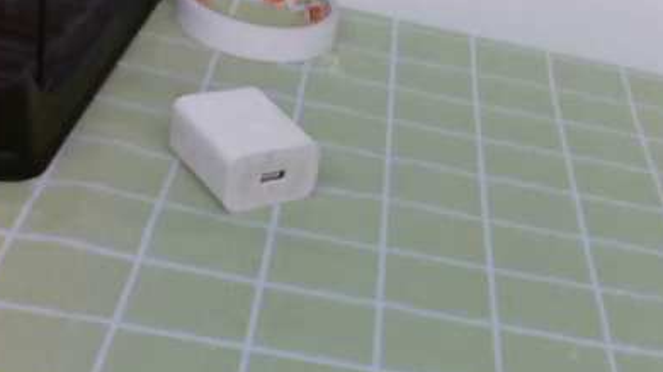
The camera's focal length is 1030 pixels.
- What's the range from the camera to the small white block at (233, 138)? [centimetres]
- 43.9 cm
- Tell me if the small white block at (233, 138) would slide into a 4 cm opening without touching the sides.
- no
